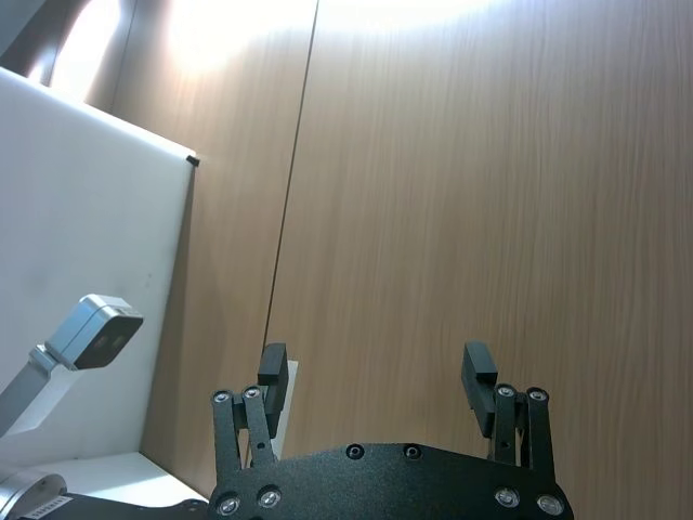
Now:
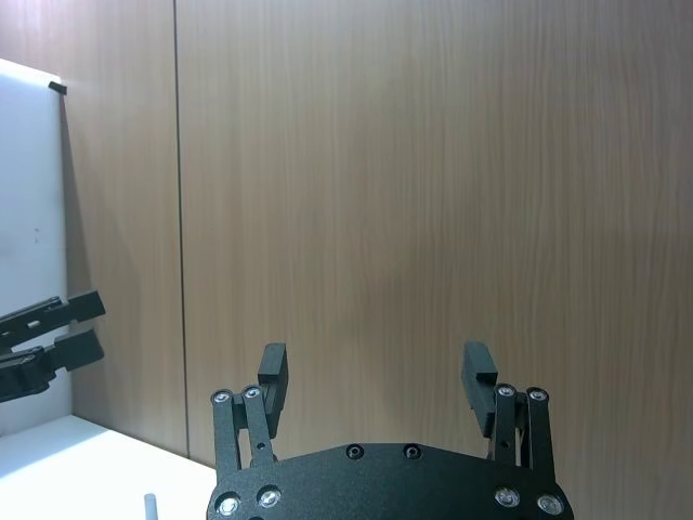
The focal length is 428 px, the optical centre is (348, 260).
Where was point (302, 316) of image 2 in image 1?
[374, 390]
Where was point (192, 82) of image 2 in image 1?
[305, 166]
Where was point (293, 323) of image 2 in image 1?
[365, 396]
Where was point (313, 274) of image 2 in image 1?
[391, 350]
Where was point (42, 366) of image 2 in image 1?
moved
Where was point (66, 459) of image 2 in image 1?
[128, 494]
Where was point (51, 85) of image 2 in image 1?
[188, 158]
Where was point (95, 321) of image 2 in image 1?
[178, 365]
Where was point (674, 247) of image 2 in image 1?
out of view
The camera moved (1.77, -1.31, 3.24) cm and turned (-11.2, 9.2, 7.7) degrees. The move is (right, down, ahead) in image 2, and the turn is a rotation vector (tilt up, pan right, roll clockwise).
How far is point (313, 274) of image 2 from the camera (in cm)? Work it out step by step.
Same point in image 1: (391, 350)
Lens distortion: small
Without the rotation = (391, 350) rotated by (11.2, -9.2, -7.7) degrees = (328, 263)
Disparity in x = 328 - 313 = 15 px
Pixels from centre = 328 - 348 = -20 px
Depth = (focal length * move right - pixels from centre * move ahead) / disparity = (428 * 1.77 - (-20) * 3.24) / 15 = (757.56 - (-64.8)) / 15 = 822.36 / 15 = 54.8 cm
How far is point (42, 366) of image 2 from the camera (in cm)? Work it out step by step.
Same point in image 1: it moved, so can't triangulate
Estimated depth ≈ 21.9 cm
